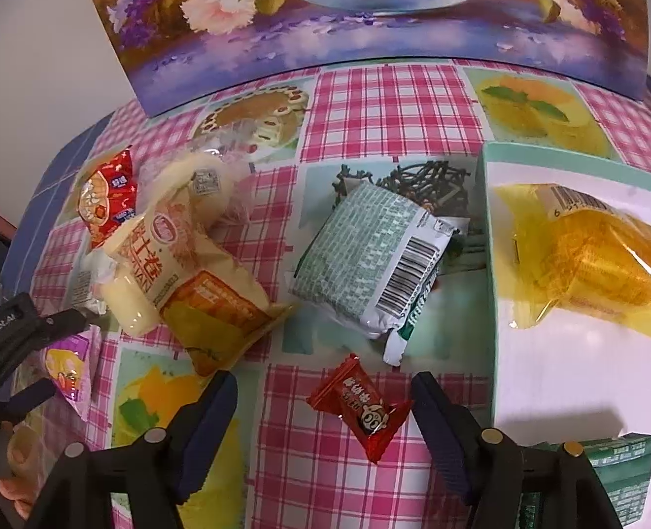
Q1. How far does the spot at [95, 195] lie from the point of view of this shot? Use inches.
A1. 7.8 in

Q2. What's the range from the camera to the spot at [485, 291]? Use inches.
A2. 5.1 in

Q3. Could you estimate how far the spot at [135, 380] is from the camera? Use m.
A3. 0.158 m

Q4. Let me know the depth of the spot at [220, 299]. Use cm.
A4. 12.4 cm

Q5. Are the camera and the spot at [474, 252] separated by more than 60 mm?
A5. Yes

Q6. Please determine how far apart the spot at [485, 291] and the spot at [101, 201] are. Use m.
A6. 0.279 m

